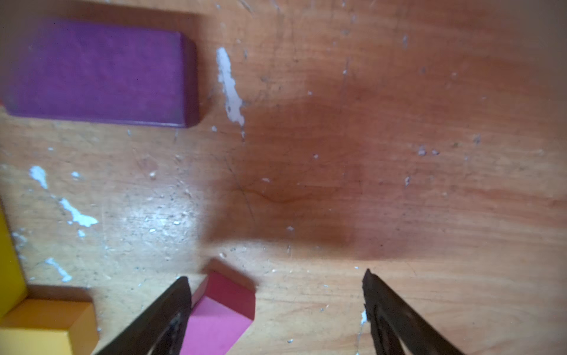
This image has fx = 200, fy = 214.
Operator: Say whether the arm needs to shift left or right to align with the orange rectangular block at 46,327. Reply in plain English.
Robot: Should be left.
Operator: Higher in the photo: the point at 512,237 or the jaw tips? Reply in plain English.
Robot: The point at 512,237 is higher in the photo.
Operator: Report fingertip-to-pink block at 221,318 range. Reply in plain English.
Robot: 3.1 centimetres.
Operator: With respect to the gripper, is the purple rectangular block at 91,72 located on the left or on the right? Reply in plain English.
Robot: The purple rectangular block at 91,72? left.
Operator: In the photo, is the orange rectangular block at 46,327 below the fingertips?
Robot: Yes.
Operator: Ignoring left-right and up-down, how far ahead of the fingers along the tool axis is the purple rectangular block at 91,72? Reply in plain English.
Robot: The purple rectangular block at 91,72: 0.9 centimetres.
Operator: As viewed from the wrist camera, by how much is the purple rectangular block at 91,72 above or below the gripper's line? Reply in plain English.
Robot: A correction of 8.6 centimetres up.
